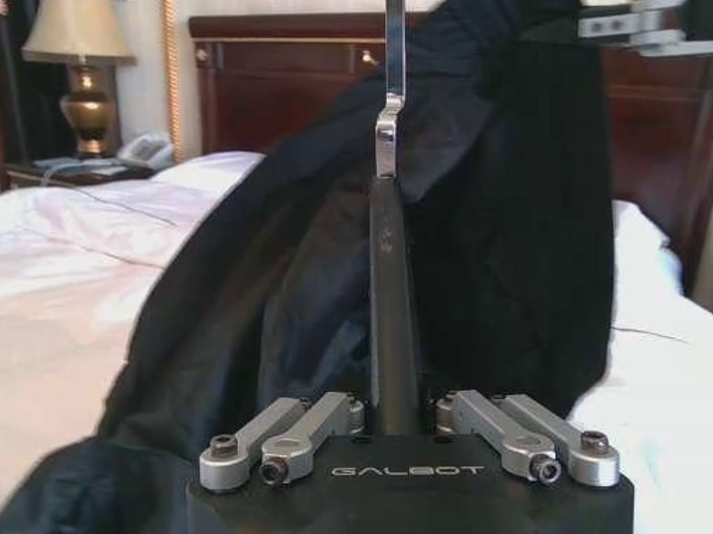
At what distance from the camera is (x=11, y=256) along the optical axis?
1.23 m

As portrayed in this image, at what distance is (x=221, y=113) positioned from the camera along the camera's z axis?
2.32m

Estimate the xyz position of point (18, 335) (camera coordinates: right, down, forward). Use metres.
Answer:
(-0.535, 0.108, 0.878)

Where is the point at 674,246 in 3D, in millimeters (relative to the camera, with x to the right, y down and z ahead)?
(928, -60, 1598)

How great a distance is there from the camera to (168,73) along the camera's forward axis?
8.052 feet

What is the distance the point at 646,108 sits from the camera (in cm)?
154.5

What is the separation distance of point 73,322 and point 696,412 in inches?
36.54

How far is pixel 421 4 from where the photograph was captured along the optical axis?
1835 mm

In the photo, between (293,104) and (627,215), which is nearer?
(627,215)

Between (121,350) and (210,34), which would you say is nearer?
(121,350)

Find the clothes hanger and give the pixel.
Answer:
(391, 267)

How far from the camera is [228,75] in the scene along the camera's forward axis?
7.348 feet

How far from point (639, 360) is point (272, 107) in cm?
176.9

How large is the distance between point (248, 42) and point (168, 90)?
0.55 meters

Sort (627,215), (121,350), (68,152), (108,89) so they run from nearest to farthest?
1. (121,350)
2. (627,215)
3. (108,89)
4. (68,152)

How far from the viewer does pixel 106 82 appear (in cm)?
255.3

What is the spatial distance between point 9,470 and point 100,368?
0.672 ft

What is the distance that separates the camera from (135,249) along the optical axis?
4.010 ft
